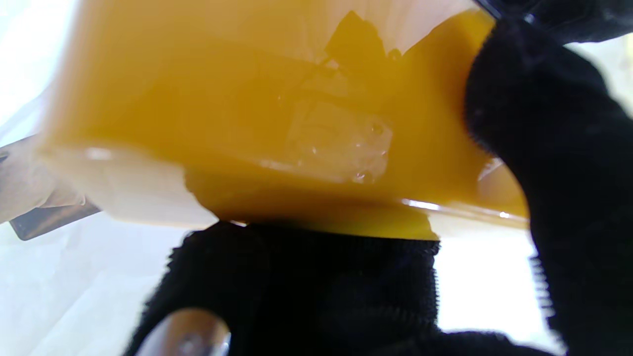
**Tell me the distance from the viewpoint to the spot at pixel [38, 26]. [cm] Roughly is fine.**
About 24 centimeters

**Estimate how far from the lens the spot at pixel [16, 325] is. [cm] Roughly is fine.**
About 48 centimeters

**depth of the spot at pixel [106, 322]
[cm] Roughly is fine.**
About 51 centimeters

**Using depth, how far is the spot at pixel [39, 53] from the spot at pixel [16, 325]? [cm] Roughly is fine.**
About 52 centimeters

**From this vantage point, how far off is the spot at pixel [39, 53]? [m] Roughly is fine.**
About 0.28 meters

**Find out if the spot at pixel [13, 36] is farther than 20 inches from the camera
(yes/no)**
No

